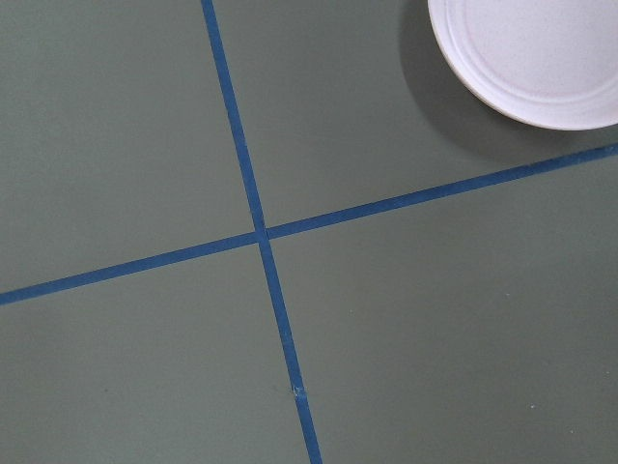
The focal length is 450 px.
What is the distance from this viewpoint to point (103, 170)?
1.287 feet

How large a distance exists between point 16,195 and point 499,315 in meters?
0.430

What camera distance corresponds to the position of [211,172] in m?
0.390

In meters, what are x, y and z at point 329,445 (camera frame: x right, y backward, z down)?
(0.017, -0.379, 0.177)

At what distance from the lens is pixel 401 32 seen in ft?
1.282

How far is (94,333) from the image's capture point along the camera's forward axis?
0.387 meters

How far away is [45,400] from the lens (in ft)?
1.266

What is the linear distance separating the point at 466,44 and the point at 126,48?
29.4cm

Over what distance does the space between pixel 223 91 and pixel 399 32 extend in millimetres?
161

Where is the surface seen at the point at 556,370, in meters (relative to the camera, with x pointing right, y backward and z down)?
(0.208, -0.377, 0.114)

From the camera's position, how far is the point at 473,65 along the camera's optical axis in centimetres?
37.5

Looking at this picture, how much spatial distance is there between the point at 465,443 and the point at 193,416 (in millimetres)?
231

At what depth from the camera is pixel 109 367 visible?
15.18 inches

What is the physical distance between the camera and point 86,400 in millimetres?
385

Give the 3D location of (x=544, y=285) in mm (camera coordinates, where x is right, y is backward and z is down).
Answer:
(199, -380, 43)

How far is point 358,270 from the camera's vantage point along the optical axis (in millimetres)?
384

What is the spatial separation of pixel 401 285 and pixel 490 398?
120 mm

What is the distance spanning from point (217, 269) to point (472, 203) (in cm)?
22.6
